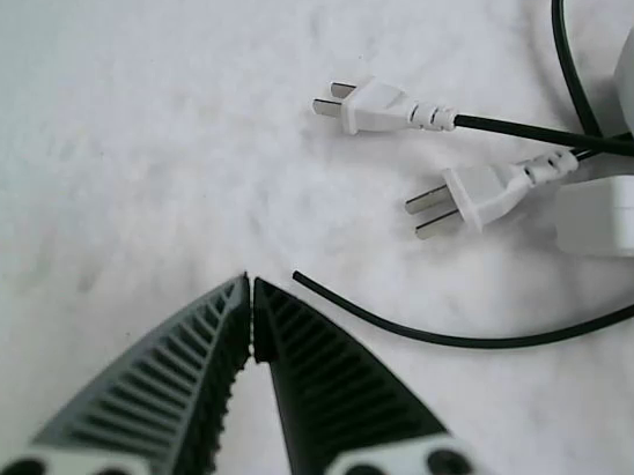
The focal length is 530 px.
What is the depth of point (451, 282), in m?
0.158
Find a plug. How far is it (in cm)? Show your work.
Position in the image: (481, 192)
Edges: (488, 164), (497, 218)
Size in the image = sqrt((497 - 488)^2 + (218 - 164)^2) = 55 px
Physical size ≈ 1.7 cm
Distance from the camera = focal length * physical size / size in the image = 530 * 1.7 / 55 = 16.4 cm
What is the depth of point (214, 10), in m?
0.206
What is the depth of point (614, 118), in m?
0.163
